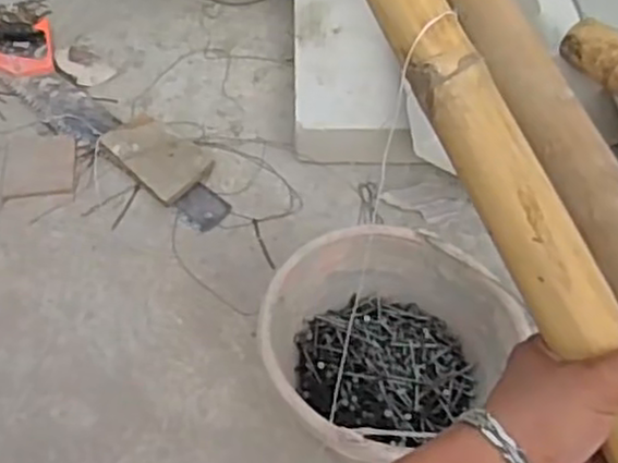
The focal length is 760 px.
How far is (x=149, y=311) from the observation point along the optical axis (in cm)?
91.5

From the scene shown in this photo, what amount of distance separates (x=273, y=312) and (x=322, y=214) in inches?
10.30

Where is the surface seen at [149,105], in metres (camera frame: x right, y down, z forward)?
(-0.241, -0.191, 1.099)

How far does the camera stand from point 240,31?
3.888 feet

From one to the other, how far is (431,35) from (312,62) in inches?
24.67

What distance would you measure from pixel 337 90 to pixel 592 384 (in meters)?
0.677

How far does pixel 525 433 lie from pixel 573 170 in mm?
452

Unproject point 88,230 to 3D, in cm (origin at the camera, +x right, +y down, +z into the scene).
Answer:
(-29.2, -0.3, 97.3)

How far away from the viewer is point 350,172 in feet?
3.386

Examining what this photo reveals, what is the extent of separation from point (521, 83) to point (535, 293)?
48.1 centimetres

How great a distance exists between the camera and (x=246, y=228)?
0.987m

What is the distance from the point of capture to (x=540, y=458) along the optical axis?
1.365ft

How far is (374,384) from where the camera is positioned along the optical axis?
792mm

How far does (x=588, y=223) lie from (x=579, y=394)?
0.408 metres

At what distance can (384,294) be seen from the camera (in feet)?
2.817

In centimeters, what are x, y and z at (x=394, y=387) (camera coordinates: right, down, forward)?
(7.9, 15.1, 79.6)

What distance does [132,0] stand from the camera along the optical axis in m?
1.226

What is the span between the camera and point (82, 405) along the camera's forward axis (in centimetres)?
84.5
